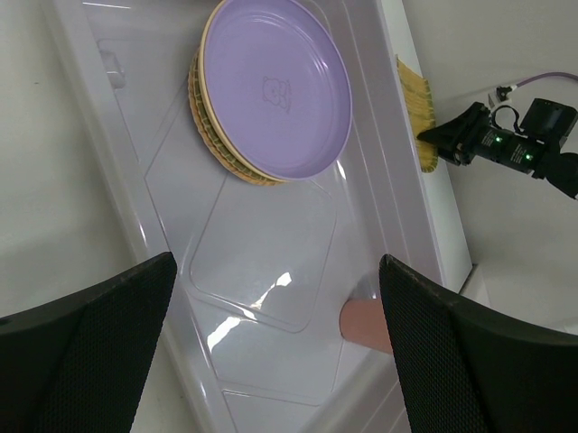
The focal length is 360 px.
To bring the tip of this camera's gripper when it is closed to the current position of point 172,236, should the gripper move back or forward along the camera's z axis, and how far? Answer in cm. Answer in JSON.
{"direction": "forward", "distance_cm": 19.0}

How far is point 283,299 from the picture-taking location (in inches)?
16.95

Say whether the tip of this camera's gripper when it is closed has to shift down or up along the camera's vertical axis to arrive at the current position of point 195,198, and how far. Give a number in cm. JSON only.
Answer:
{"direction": "up", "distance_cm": 3.9}

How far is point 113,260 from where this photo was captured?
11.82 inches

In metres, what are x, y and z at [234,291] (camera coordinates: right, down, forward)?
(-0.059, 0.078, 0.382)

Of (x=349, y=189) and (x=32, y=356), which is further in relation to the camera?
(x=349, y=189)

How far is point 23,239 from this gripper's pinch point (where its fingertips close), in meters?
0.218

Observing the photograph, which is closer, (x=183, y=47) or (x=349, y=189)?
(x=183, y=47)

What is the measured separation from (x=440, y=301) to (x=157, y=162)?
30.3 cm

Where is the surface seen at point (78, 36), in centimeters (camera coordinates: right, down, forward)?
(-11.8, -10.3, 19.7)

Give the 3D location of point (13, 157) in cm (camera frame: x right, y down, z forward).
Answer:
(-20.3, -4.6, 25.8)

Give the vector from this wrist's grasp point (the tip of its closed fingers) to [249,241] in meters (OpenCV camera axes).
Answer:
(-0.039, 0.008, 0.254)

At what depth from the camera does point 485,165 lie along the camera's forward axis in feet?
2.675

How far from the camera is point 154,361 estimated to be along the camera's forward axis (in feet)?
1.037

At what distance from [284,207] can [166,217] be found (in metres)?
0.158

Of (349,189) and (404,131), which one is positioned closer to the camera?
(404,131)

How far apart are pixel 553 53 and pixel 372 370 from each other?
0.666m

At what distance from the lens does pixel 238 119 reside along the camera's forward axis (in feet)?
1.156

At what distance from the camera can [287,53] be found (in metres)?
0.397

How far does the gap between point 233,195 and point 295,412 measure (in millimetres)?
273

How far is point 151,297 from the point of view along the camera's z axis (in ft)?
0.403

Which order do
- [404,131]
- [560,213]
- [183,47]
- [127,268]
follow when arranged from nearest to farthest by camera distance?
[127,268] → [183,47] → [404,131] → [560,213]

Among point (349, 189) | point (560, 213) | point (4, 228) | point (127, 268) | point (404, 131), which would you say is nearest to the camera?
point (4, 228)

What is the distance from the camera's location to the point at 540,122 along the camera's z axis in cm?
58.3

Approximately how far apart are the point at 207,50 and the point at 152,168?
11.9 cm

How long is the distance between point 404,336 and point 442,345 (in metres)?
0.030

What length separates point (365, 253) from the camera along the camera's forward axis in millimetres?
556
